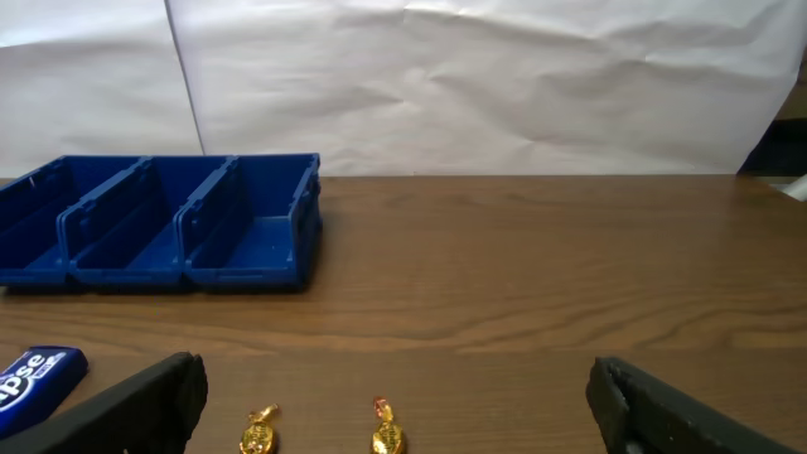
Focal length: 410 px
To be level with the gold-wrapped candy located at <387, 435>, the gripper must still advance 8.6cm.
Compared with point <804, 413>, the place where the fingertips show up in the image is higher.
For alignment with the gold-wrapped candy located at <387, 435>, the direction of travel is left.
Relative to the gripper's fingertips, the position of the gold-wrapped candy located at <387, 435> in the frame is lower.
